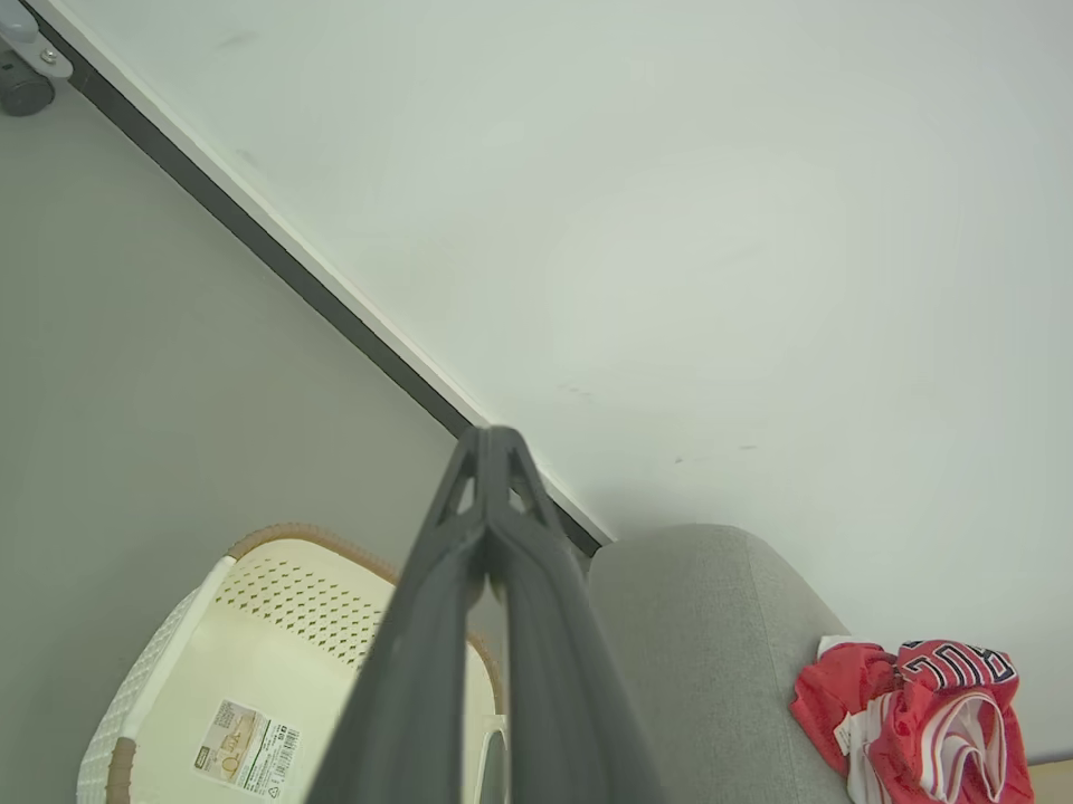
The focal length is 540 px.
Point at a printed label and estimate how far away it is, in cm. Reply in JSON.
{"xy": [250, 744], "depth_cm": 46.4}
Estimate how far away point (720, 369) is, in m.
0.695
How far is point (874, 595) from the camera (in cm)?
91.7
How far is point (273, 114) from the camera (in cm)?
58.4
